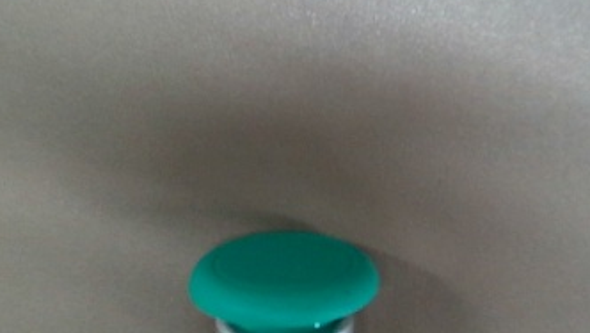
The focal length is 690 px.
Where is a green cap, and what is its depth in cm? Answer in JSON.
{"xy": [283, 284], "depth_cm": 13.3}
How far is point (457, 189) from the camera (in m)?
0.153
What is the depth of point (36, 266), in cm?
16.2
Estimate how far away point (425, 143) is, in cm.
15.1
